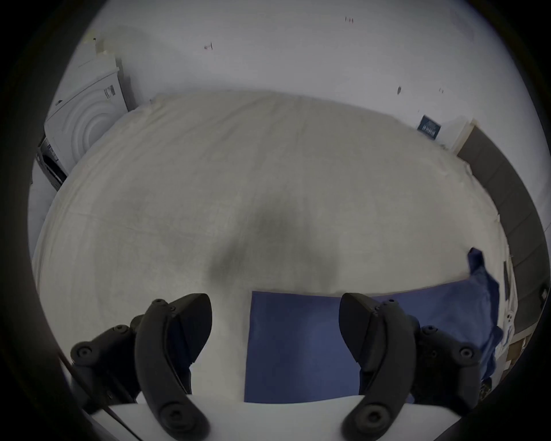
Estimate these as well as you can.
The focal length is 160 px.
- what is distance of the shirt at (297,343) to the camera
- 0.130 meters
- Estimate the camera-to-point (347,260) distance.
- 0.181 meters
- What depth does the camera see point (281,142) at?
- 0.303 meters
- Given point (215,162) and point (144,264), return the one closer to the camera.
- point (144,264)
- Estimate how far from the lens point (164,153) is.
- 0.275 meters
